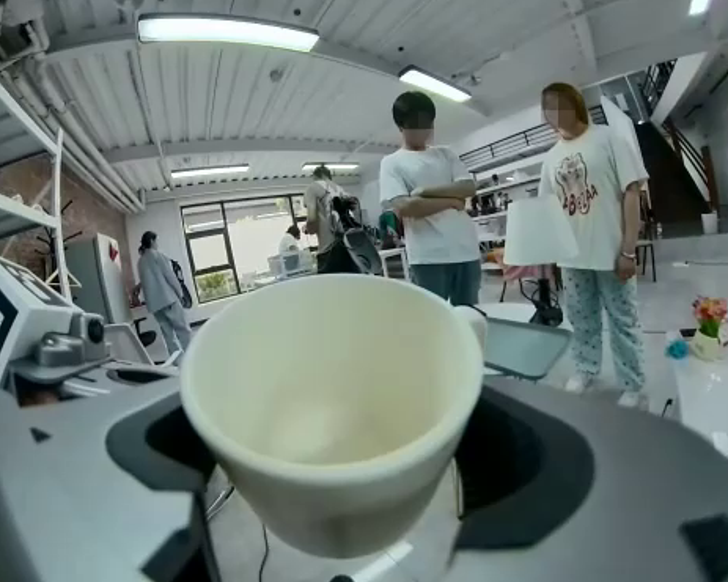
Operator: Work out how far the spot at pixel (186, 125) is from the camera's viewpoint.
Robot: around 6.5 feet
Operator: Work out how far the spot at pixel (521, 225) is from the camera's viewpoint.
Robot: around 1.9 feet
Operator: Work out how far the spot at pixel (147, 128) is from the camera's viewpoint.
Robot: around 5.5 feet
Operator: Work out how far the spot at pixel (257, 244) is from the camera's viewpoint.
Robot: around 15.0 feet
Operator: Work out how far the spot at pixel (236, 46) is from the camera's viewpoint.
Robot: around 3.9 feet
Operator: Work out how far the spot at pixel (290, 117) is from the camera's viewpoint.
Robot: around 8.5 feet
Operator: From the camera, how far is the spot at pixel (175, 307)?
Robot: around 6.7 feet
